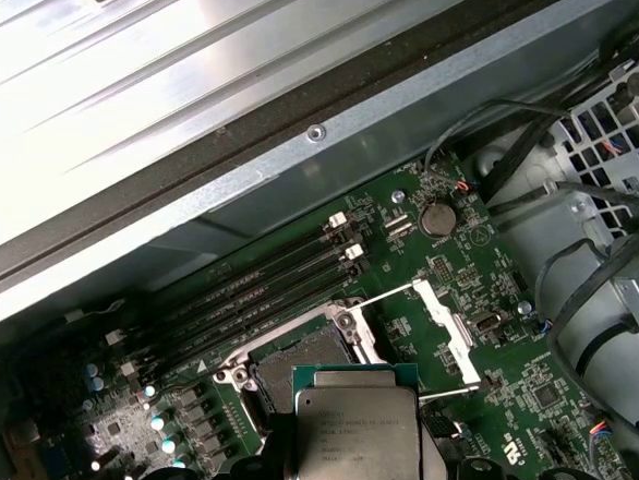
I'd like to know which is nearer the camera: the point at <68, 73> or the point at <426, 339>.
The point at <426, 339>
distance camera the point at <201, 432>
About 255 millimeters
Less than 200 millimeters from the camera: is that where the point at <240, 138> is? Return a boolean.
True
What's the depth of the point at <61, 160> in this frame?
About 296 millimeters
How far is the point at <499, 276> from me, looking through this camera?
About 257 millimeters
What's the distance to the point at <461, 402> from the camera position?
About 253 millimeters
